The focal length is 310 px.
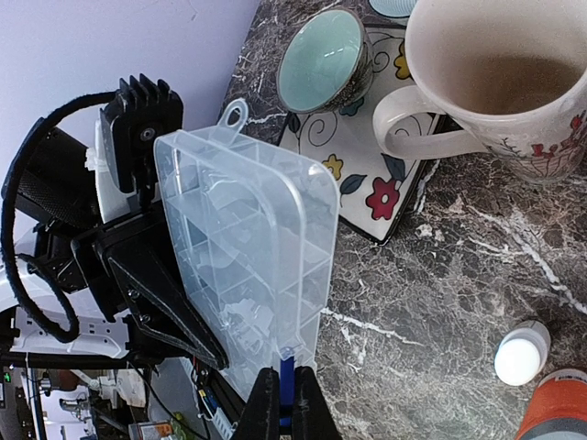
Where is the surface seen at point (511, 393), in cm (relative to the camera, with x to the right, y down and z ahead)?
(16.9, 12.9, 16.7)

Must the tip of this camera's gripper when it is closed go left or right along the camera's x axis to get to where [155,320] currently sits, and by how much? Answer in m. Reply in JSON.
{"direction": "left", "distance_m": 0.075}

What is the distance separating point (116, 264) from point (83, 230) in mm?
119

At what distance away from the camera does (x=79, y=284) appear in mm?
247

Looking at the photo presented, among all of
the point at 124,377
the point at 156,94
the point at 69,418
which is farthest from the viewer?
the point at 69,418

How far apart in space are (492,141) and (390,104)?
5.6 cm

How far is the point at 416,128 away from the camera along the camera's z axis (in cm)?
25.2

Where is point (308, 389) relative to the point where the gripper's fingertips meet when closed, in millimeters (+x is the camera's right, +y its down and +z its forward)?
(6, -6, -17)

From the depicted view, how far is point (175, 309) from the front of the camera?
136 millimetres

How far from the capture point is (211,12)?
563 millimetres

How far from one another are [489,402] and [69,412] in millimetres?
4307

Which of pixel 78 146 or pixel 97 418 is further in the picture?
pixel 97 418

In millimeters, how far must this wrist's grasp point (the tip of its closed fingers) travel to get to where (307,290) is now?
37

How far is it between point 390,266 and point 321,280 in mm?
212

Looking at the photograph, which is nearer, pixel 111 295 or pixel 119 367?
pixel 111 295

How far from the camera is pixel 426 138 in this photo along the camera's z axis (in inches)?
7.19

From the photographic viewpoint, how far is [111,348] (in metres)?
0.426

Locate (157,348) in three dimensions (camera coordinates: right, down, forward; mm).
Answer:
(-216, 217, 474)

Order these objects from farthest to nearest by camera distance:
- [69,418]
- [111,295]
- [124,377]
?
[69,418], [124,377], [111,295]

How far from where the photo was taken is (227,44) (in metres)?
0.610

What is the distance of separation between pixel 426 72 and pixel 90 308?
769 mm

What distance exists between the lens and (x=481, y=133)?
11.5 centimetres

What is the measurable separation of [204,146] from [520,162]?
0.517ft

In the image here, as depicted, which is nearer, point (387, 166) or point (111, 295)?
point (111, 295)

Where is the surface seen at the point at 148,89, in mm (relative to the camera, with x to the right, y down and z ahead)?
(-59, -57, 119)

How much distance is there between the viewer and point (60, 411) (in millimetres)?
2613

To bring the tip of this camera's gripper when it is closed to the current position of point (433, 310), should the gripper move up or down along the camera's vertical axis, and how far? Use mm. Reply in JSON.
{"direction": "down", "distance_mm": 23}
